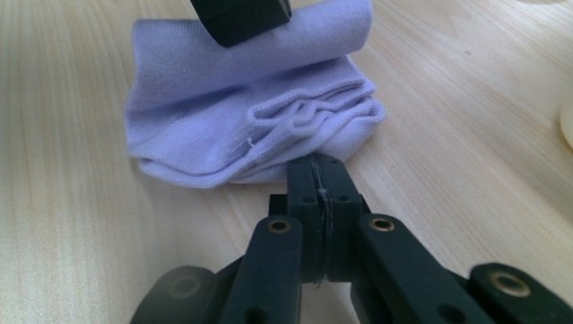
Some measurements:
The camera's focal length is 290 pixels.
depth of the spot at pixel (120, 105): 14.2 centimetres
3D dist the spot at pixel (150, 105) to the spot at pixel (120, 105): 4.7 centimetres
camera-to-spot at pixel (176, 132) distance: 10.5 centimetres
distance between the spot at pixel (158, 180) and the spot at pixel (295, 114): 6.4 centimetres
